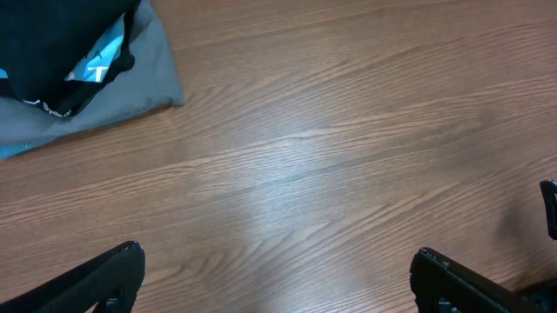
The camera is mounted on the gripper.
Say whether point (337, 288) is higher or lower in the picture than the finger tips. lower
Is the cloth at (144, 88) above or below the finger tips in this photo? above
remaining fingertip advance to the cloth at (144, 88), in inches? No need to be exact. 15
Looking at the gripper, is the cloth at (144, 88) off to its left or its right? left
